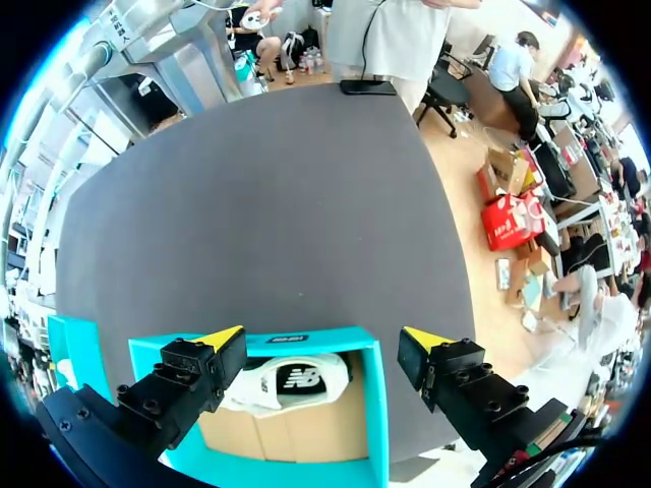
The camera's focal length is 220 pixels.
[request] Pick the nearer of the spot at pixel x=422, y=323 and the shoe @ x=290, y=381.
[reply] The shoe @ x=290, y=381 is nearer the lens.
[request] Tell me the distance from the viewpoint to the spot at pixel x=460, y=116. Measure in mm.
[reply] 1406 millimetres or so.
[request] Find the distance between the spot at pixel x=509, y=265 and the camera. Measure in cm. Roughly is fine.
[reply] 107 centimetres or so.
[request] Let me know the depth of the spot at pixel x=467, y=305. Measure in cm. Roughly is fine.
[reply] Depth: 34 centimetres.
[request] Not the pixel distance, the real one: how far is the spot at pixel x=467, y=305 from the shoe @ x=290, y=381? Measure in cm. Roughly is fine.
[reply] Looks like 35 centimetres.
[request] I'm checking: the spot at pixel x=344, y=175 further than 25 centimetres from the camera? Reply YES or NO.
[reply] YES
